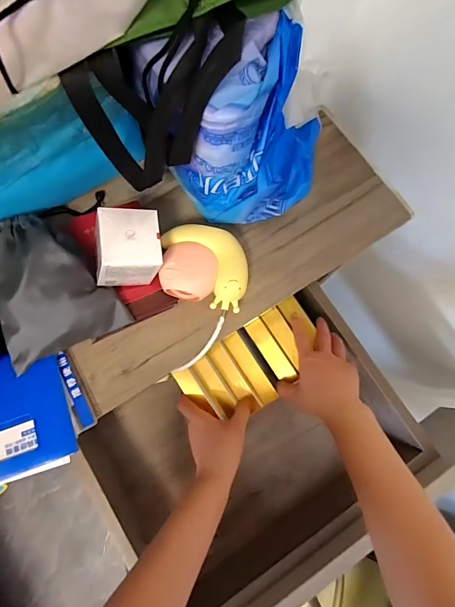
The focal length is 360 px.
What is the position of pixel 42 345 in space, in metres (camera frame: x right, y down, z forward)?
(-0.207, 0.047, 0.400)

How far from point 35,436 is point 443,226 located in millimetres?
584

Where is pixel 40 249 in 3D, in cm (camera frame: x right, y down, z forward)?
(-20.5, -5.9, 39.1)

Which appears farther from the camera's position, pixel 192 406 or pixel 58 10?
pixel 192 406

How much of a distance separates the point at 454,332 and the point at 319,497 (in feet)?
1.102

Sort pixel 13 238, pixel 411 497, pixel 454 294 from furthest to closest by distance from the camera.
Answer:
1. pixel 454 294
2. pixel 13 238
3. pixel 411 497

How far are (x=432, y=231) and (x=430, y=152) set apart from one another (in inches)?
4.21

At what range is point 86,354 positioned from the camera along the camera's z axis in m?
0.451

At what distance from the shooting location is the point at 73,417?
424 mm

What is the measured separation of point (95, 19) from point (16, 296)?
27.0 cm

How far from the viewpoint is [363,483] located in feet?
1.196

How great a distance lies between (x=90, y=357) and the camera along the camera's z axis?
0.452 m

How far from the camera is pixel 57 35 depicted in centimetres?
28.8

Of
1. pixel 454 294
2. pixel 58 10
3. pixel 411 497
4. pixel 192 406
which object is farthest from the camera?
pixel 454 294

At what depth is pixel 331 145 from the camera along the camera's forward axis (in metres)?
0.519

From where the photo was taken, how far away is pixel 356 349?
0.529 meters

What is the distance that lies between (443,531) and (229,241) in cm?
36.0

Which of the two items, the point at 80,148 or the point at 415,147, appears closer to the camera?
the point at 80,148

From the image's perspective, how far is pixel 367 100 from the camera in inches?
19.17

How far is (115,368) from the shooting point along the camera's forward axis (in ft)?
1.487

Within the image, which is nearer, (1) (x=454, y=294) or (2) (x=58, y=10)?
(2) (x=58, y=10)

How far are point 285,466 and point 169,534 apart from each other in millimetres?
270

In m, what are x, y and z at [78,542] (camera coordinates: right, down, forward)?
(-0.426, 0.682, 1.028)
